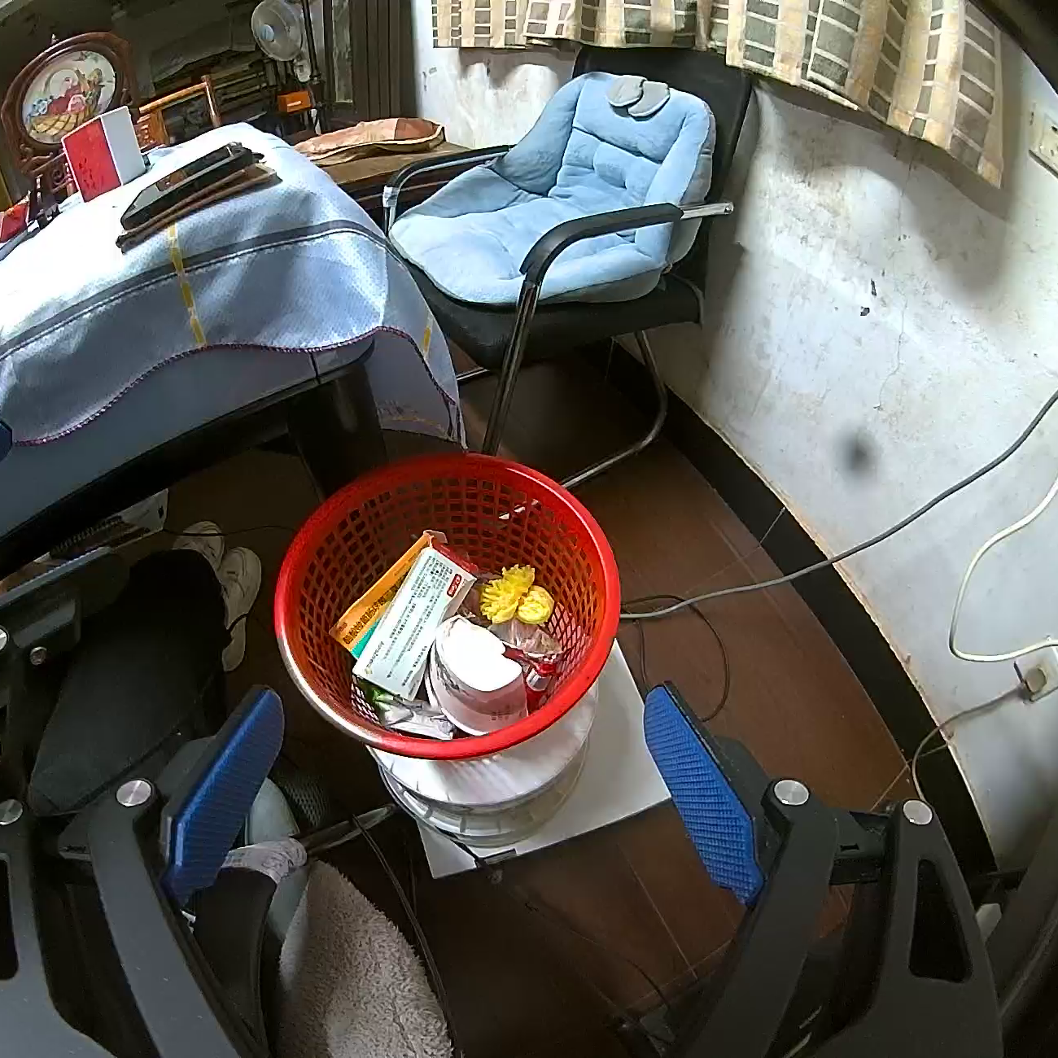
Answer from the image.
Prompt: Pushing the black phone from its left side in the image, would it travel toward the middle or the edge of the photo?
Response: The middle

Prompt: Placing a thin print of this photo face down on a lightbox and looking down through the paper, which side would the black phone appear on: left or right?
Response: Right

